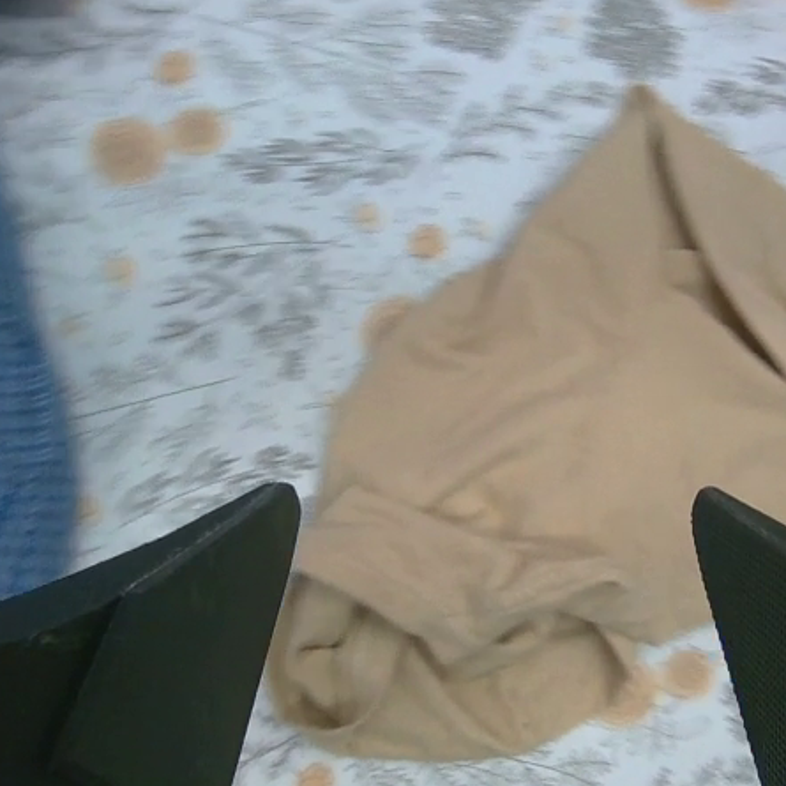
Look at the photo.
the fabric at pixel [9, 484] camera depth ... 13.2 inches
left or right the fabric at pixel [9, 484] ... left
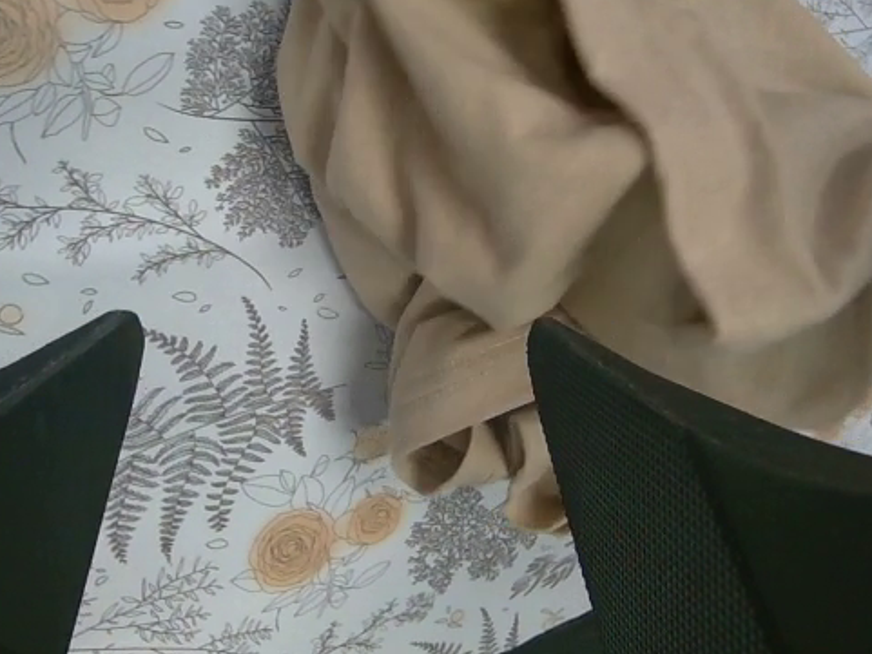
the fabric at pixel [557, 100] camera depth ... 7.6 inches
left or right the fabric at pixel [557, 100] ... right
